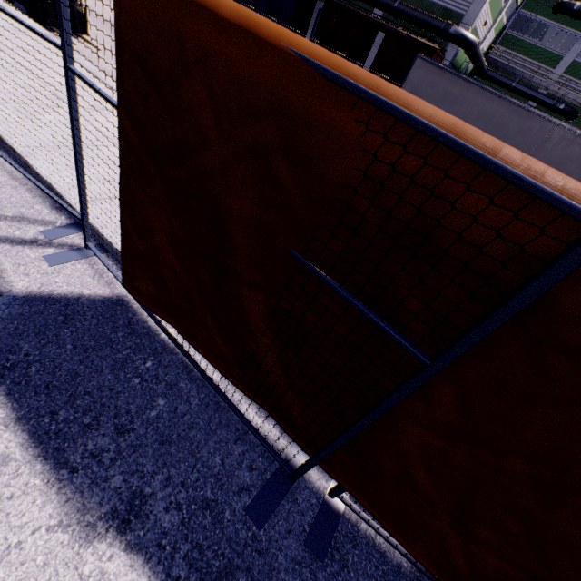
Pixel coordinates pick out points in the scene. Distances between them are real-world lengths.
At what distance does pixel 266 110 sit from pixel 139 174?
980 millimetres

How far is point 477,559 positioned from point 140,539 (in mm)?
1834

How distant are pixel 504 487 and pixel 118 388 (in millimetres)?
2395

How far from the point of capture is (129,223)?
1979 mm

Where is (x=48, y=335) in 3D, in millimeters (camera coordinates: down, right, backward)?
(348, -1875, -2252)

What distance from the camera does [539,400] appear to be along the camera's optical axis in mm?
1041

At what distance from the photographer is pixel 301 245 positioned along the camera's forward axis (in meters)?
1.31

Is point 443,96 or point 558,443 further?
point 443,96

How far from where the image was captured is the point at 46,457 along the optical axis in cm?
176

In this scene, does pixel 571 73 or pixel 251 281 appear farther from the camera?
pixel 571 73

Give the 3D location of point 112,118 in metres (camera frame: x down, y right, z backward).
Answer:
(-2.93, -3.03, -4.94)

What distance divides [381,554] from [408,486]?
905 millimetres

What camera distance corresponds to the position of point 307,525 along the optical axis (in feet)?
6.55

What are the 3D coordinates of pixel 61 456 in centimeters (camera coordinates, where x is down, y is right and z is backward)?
(102, -141, -179)

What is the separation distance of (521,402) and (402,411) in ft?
1.58

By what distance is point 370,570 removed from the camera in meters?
1.95

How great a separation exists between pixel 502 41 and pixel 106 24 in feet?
147

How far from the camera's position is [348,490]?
1.91 meters

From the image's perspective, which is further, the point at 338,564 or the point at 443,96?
the point at 443,96

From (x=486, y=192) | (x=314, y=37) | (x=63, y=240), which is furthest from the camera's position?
(x=314, y=37)

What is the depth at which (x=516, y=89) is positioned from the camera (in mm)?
33844

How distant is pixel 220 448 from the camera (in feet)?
7.00

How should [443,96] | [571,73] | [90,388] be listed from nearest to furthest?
[90,388] → [443,96] → [571,73]
